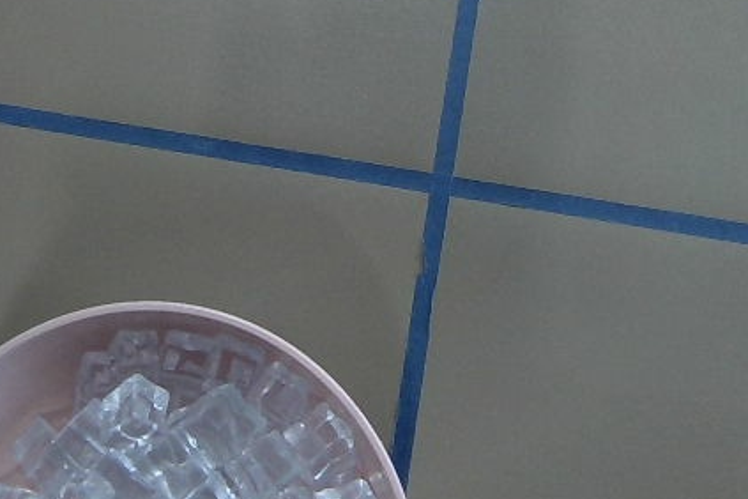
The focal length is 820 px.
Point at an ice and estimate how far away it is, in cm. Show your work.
Location: (282, 391)
Endpoints: (259, 373), (301, 414)
Span in the image = √((301 - 259)² + (414 - 373)²) = 59 px
Actual span ≈ 2.4 cm
Distance = focal length × actual span / span in the image = 820 × 2.4 / 59 = 33.4 cm
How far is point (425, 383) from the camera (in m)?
0.39
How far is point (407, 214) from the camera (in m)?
0.41
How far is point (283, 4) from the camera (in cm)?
42.3
